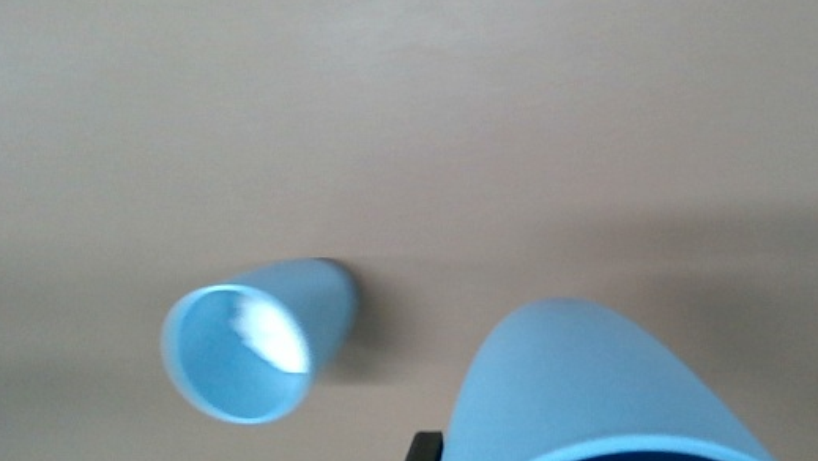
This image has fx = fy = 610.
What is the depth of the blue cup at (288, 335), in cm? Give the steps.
Actual size ≈ 11.3 cm
Edges: (170, 376), (354, 314)
Size in pixels = √((354 − 170)² + (376 − 314)²) = 194 px
Depth = focal length × actual size ÷ size in pixels = 610 × 11.3 ÷ 194 = 35.5 cm
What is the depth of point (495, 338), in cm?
21.4
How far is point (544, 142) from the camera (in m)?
0.376
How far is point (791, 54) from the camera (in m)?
0.346
